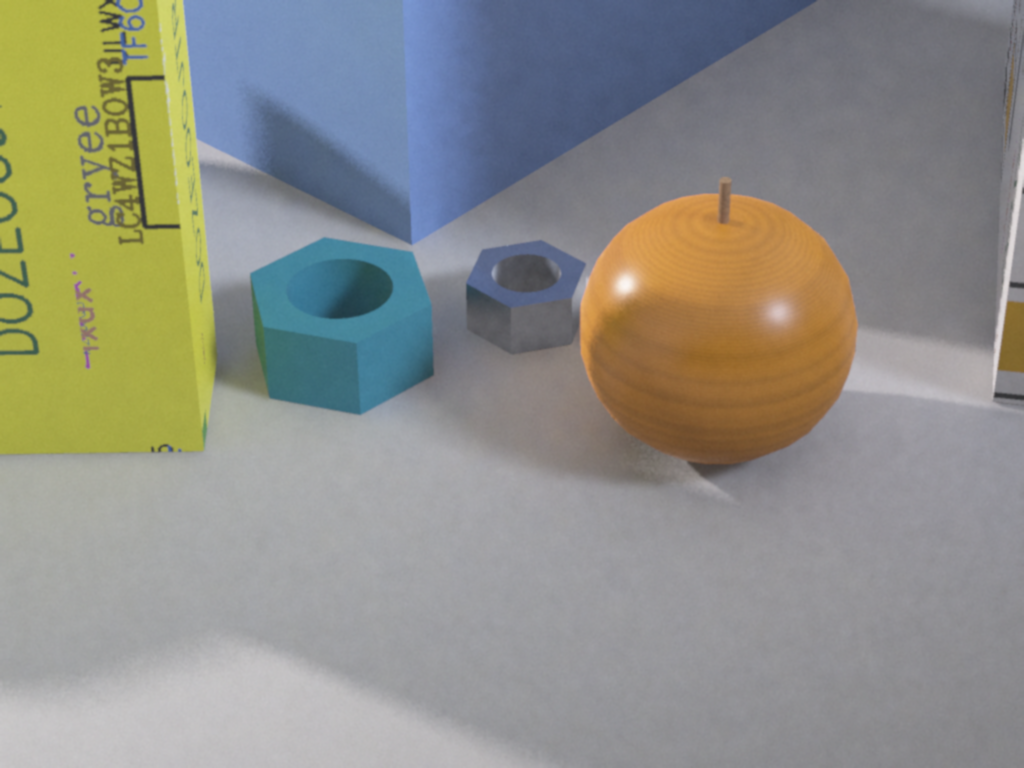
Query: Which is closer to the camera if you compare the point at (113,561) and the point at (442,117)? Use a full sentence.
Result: Depth-wise, of the point at (113,561) and the point at (442,117), the nearer is the point at (113,561).
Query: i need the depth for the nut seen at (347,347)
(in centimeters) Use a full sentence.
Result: The distance between the lens and the nut seen at (347,347) is 53.9 centimetres.
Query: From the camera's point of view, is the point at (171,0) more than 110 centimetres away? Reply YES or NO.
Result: NO
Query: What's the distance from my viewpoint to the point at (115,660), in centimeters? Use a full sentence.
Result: The point at (115,660) sits 48.5 centimetres from the camera.
